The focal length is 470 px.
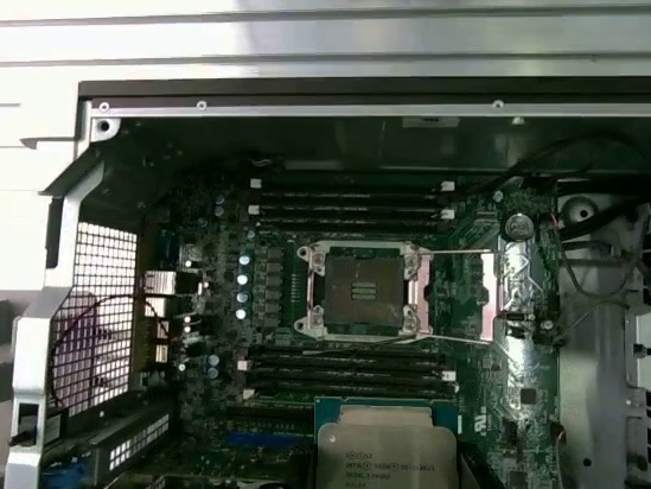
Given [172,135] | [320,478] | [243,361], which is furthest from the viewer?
[243,361]

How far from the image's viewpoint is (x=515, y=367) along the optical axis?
0.341 m

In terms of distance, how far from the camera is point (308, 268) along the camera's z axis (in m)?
0.355

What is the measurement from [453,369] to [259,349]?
14.3 cm

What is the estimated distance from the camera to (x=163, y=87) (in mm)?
221

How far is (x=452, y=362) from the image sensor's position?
0.345 m

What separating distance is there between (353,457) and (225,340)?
228mm

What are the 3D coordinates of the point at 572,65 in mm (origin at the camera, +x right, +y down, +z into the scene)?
(197, -143, 376)

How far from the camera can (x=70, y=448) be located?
0.246 m

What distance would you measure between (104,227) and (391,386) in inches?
8.85

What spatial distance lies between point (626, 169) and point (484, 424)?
203 mm

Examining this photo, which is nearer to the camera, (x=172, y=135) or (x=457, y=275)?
(x=172, y=135)

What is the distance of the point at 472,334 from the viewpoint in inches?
13.54

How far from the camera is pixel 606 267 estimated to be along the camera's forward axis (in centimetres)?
35.2

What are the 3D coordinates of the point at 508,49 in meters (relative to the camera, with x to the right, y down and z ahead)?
(0.148, -0.158, 0.379)

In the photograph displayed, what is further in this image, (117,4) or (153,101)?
(117,4)

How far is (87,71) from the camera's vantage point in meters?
0.399

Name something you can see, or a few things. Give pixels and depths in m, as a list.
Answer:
- cpu (388, 469): 0.142 m
